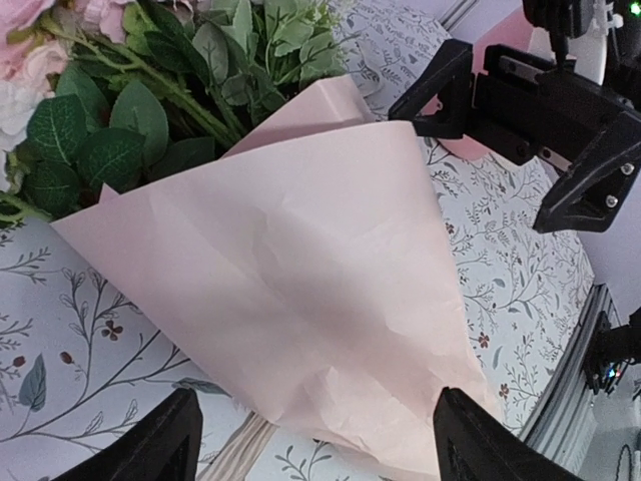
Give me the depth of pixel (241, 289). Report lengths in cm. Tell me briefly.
12.7 cm from the camera.
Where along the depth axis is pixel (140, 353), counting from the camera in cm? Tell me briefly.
Looks like 17.0 cm.
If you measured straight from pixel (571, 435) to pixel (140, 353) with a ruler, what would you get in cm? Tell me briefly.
roughly 52.4 cm
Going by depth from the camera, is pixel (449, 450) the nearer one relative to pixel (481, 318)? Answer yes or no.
Yes
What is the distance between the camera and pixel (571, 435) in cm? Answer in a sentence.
The camera is 32.6 cm from pixel (571, 435).
